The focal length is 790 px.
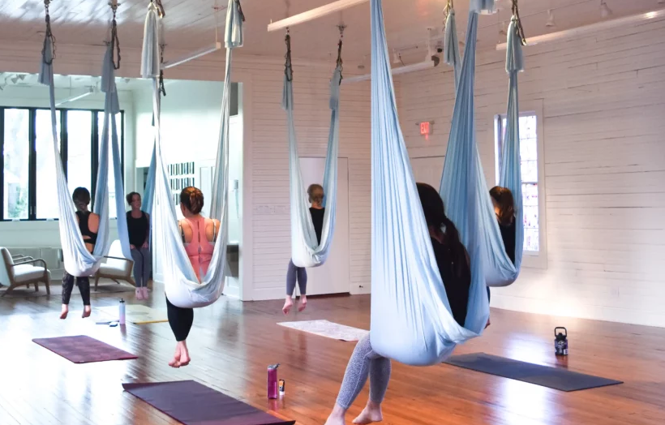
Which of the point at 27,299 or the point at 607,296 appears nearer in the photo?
the point at 607,296

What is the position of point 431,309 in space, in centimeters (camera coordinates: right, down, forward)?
(42, 41, 339)

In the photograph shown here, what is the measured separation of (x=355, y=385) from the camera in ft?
12.3

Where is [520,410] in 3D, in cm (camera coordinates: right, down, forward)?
(123, 130, 527)

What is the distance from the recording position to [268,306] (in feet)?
34.7

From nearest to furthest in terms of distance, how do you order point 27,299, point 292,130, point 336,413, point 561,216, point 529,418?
point 336,413
point 529,418
point 292,130
point 561,216
point 27,299

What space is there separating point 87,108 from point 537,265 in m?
9.21

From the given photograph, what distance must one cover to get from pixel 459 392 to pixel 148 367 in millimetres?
2625

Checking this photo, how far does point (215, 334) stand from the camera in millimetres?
8376

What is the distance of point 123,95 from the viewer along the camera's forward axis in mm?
15133

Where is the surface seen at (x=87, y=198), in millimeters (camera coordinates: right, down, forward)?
(-2368, -137, 7612)

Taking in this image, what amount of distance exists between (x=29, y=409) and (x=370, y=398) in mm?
2610

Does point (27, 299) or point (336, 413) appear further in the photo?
point (27, 299)

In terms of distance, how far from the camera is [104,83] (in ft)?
24.2

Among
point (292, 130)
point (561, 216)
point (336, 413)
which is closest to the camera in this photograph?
point (336, 413)

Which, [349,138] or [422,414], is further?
[349,138]

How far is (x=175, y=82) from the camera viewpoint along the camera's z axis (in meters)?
13.8

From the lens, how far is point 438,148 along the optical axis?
11403mm

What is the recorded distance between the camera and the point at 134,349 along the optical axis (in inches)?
296

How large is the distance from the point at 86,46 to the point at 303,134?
326 centimetres

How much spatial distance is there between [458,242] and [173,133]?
10999 millimetres

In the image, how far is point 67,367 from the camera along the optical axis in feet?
21.9

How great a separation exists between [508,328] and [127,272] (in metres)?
6.78
